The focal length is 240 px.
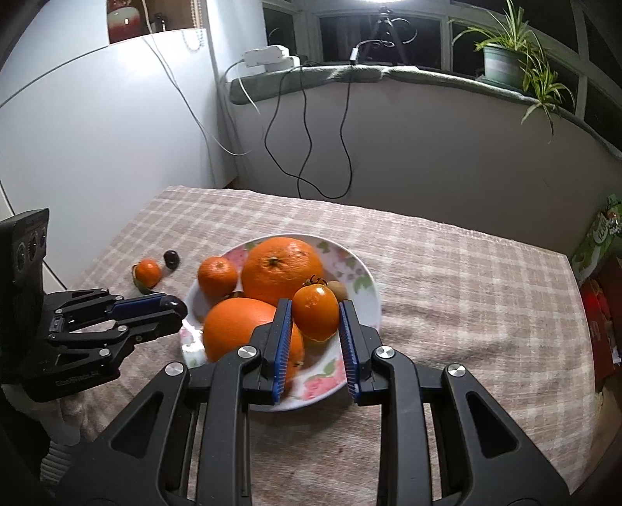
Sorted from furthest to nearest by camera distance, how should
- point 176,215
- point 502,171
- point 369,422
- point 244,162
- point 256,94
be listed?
1. point 244,162
2. point 256,94
3. point 502,171
4. point 176,215
5. point 369,422

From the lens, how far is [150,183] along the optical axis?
1.502ft

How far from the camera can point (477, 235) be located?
10.74 inches

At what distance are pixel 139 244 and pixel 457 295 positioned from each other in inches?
18.40

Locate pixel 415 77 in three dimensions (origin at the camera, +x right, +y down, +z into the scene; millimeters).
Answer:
(218, -356, 380)

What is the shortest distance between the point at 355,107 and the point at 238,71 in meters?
0.379

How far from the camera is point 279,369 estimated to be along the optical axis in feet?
0.243

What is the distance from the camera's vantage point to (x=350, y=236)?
298mm

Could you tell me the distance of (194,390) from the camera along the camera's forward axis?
6.2 cm

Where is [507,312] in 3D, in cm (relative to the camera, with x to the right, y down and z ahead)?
(20.9, 7.1, 18.6)

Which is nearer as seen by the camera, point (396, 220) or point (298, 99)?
point (396, 220)

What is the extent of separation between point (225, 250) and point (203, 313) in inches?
4.47

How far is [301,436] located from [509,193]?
653 mm

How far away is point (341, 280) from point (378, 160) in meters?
0.430

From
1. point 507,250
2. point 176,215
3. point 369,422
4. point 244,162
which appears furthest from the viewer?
point 244,162

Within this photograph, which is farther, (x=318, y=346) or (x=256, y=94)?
(x=256, y=94)

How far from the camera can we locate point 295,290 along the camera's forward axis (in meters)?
0.182

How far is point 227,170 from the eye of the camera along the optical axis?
2.322ft

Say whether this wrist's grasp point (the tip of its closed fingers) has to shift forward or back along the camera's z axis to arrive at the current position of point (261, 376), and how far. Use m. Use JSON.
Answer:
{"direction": "back", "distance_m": 0.058}

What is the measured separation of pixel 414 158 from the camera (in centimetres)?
50.7

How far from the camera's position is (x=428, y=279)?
0.769ft

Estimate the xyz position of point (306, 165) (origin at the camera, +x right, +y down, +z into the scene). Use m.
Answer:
(-0.015, -0.215, 0.616)

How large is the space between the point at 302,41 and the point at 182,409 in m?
1.413

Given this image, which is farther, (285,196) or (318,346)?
(285,196)

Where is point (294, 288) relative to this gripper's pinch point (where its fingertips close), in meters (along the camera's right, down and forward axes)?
(-0.015, -0.004, 0.053)

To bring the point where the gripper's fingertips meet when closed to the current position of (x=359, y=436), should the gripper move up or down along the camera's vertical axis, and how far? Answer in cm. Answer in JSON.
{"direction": "down", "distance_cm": 10.4}

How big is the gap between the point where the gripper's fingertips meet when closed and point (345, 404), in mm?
91
